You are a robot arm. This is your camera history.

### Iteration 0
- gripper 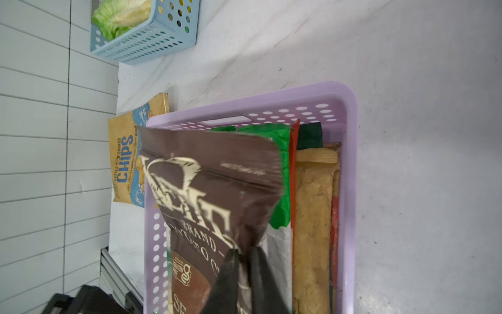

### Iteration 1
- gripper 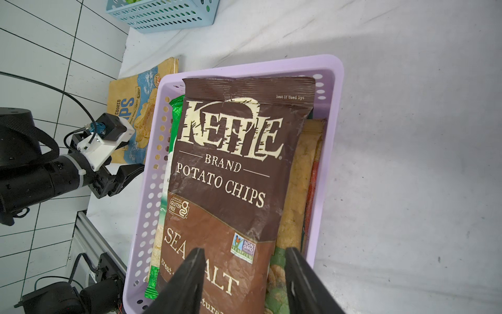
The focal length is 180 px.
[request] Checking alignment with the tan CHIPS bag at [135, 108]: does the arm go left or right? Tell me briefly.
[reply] Pretty sure it's left.
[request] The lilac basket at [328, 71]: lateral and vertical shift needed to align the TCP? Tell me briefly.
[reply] Move 0.076m right and 0.082m up to align with the lilac basket at [328, 71].
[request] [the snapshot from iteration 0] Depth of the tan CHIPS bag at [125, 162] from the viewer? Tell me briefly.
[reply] Maybe 0.425m.
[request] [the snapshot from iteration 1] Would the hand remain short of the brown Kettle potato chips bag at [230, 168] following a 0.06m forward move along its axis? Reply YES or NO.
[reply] YES
